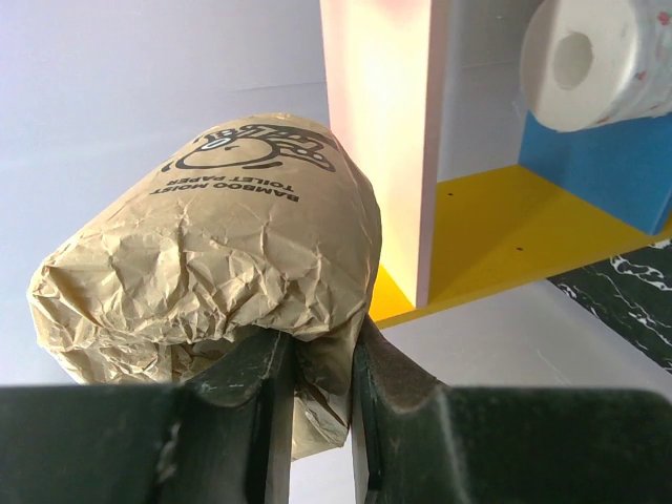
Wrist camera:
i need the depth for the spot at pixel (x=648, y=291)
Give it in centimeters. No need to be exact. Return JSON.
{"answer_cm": 58}

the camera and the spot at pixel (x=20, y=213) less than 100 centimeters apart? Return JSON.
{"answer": true}

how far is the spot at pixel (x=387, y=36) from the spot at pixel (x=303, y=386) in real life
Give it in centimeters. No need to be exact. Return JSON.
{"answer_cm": 24}

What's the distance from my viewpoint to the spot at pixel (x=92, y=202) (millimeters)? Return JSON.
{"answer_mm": 540}

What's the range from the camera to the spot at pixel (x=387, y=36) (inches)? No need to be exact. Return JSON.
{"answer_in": 11}

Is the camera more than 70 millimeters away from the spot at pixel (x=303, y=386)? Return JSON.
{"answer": true}

